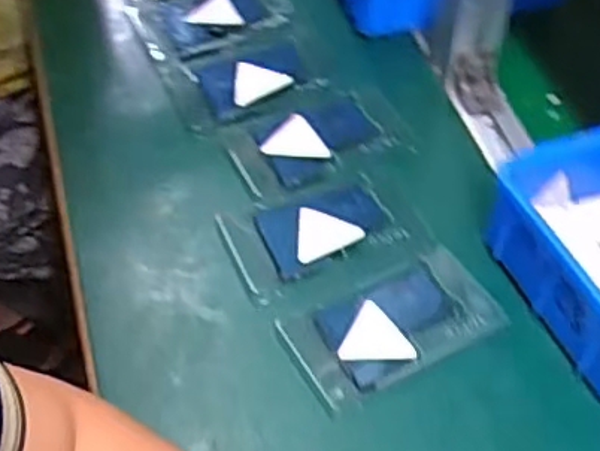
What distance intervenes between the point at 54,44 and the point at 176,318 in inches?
12.29

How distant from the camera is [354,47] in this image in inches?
28.87

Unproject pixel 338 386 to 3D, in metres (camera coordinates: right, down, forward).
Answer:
(0.022, 0.095, 0.523)

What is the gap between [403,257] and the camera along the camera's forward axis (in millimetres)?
584

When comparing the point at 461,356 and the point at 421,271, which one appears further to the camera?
the point at 421,271

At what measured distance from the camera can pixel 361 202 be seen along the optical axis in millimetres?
616

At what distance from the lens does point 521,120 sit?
0.715 meters

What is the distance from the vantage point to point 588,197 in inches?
24.30

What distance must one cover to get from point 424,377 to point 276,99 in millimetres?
262

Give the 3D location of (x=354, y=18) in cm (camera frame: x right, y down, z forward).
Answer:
(4.5, -17.1, 75.6)

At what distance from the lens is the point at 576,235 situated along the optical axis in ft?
1.925

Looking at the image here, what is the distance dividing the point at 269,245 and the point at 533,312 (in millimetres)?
176

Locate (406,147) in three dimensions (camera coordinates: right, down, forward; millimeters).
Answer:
(77, -56, 652)

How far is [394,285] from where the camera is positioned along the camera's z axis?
1.866 ft

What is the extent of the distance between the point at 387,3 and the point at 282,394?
351mm

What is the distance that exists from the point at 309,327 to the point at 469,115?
240 millimetres

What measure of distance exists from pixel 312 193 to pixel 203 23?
0.202m

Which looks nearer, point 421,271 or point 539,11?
point 421,271

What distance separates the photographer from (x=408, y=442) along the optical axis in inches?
19.57

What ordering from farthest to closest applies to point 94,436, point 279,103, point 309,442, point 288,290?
point 279,103 → point 288,290 → point 309,442 → point 94,436

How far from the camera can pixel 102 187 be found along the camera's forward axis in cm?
65.5

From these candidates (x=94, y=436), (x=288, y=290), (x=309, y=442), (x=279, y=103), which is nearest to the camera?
(x=94, y=436)

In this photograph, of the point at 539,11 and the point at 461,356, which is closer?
the point at 461,356
